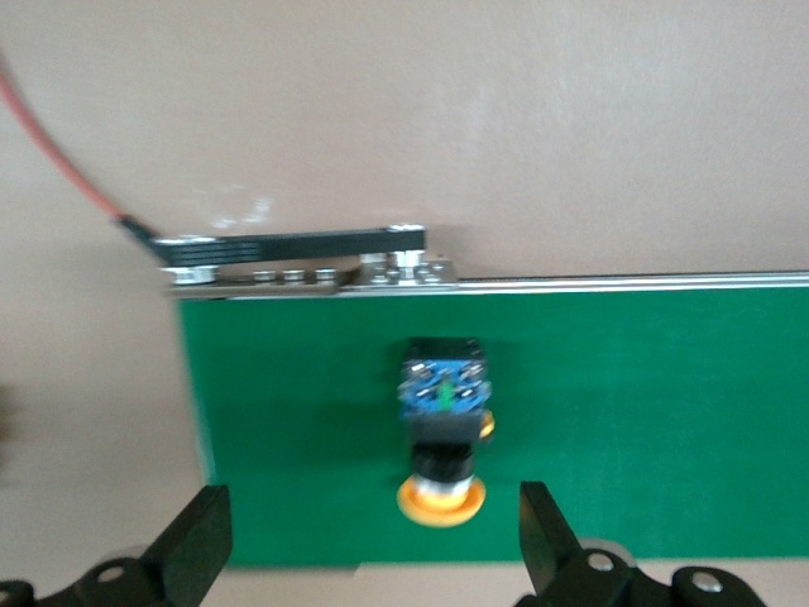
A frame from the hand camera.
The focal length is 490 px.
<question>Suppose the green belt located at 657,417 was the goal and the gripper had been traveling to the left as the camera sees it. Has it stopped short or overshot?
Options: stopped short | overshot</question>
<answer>overshot</answer>
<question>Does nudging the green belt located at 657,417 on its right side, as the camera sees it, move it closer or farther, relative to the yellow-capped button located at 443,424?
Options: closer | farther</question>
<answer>closer</answer>
